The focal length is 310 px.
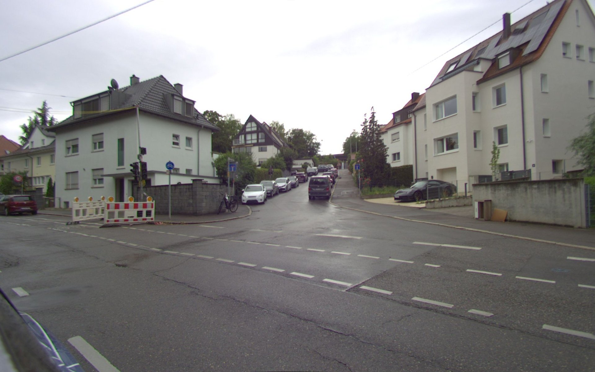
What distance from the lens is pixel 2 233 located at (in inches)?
481

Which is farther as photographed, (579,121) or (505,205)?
(579,121)

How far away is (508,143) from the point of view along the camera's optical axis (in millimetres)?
26619

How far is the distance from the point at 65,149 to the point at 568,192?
3585 centimetres

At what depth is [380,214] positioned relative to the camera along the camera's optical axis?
1594cm

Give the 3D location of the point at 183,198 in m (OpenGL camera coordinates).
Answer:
(-6.07, -0.72, -17.22)

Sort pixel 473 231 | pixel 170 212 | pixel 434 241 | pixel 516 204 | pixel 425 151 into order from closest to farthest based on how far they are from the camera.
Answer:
pixel 434 241, pixel 473 231, pixel 516 204, pixel 170 212, pixel 425 151

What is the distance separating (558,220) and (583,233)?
1.41 meters

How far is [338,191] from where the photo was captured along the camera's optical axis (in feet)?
118

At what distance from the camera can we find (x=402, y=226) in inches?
454

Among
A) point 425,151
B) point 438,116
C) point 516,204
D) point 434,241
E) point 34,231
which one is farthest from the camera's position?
point 425,151

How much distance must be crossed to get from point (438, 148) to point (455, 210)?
1320 cm

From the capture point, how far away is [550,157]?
20.9m

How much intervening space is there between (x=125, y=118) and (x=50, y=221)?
32.1 ft

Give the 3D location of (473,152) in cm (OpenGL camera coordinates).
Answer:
(1422, 247, -2430)

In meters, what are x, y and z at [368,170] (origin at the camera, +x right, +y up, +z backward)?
(7.45, 1.34, -30.53)

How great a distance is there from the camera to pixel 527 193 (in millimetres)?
11213

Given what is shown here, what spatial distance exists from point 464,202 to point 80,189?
3025 cm

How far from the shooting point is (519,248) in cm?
695

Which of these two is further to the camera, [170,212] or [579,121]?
[579,121]

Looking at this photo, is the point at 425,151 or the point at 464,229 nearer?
the point at 464,229

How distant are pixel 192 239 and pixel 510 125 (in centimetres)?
2318

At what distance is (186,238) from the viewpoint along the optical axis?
33.6 ft
